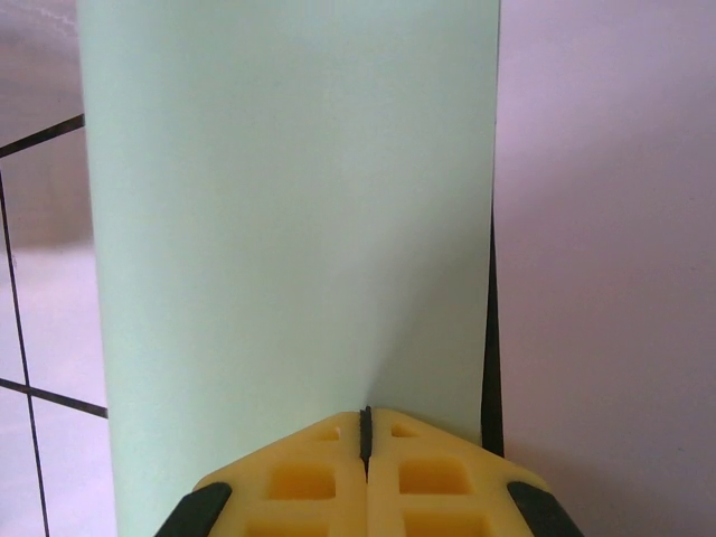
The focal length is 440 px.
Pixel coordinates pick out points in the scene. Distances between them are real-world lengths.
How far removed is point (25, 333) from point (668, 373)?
22.2 centimetres

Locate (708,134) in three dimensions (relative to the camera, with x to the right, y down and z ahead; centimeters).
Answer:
(4.8, -1.9, 6.0)

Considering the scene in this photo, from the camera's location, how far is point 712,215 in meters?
0.060

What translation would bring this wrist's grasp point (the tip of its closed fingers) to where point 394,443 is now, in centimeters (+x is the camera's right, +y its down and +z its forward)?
(0.4, -0.6, -1.9)

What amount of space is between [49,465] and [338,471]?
18.1 cm

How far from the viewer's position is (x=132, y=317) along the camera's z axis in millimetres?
139

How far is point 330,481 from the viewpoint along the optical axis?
0.233ft

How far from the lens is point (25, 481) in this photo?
0.659 ft

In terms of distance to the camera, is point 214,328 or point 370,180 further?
point 214,328

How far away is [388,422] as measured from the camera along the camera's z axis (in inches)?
3.27

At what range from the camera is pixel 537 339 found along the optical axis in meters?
0.075

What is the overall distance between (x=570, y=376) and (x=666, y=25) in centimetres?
5.3

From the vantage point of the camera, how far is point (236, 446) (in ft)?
0.389

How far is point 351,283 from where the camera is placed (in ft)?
0.303

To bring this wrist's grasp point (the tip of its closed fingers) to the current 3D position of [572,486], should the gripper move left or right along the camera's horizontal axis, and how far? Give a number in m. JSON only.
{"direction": "right", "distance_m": 0.034}

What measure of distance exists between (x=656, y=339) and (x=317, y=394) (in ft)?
0.219

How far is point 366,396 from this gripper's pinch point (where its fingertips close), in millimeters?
8

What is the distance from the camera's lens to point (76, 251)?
154 mm

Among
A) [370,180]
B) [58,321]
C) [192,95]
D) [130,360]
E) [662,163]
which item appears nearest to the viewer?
[662,163]

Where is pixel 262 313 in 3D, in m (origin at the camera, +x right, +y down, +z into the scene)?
(-0.023, 0.010, 0.107)

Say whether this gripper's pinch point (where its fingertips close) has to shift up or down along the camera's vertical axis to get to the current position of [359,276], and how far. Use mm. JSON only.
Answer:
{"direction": "up", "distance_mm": 34}

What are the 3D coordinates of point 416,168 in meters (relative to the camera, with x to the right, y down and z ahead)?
(0.011, -0.020, 0.083)

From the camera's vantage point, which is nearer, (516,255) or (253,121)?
(516,255)

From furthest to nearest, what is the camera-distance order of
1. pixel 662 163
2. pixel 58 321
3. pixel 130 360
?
1. pixel 58 321
2. pixel 130 360
3. pixel 662 163

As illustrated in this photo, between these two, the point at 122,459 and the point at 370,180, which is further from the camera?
the point at 122,459

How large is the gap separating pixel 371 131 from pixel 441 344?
4.3cm

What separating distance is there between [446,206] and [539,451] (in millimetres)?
46
